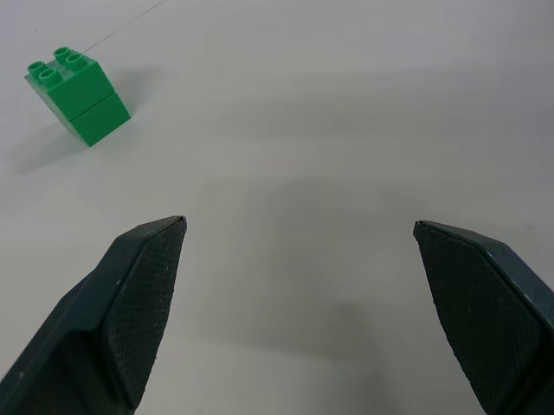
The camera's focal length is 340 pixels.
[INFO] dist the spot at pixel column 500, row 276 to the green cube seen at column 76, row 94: 22.8 cm.
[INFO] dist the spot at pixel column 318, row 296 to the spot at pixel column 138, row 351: 7.0 cm.
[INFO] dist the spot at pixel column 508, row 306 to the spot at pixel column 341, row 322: 5.9 cm.
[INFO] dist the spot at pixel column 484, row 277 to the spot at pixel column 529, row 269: 0.8 cm.
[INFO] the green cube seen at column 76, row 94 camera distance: 20.1 cm.
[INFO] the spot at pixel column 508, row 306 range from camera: 6.3 cm.
